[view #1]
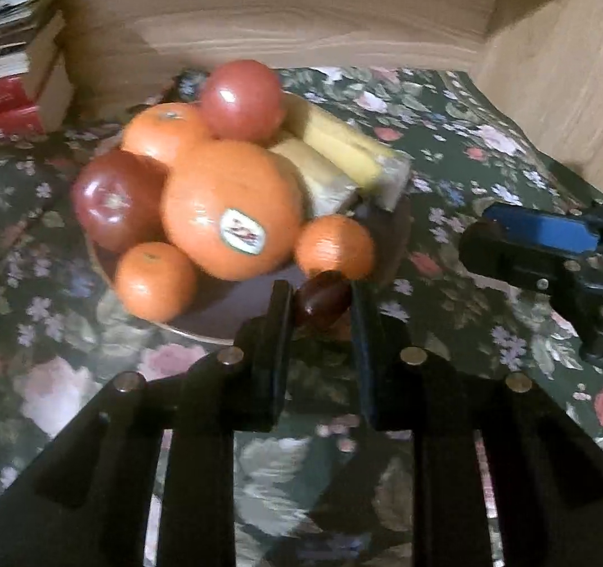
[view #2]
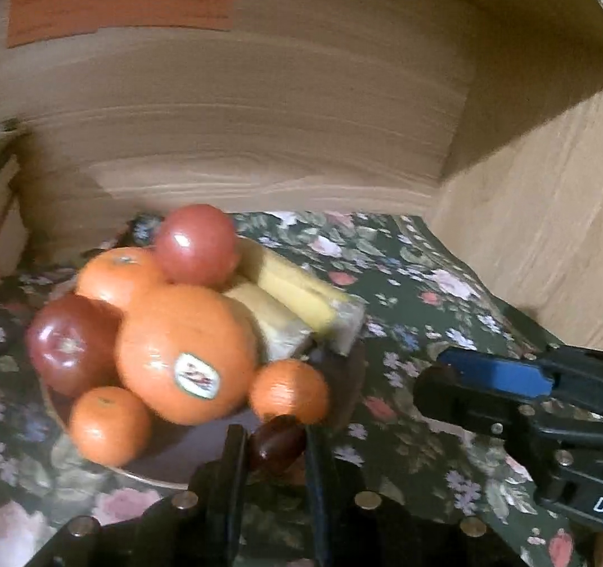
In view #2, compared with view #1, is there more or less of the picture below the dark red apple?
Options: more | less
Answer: less
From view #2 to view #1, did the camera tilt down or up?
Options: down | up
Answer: down
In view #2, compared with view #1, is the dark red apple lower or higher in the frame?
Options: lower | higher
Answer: lower
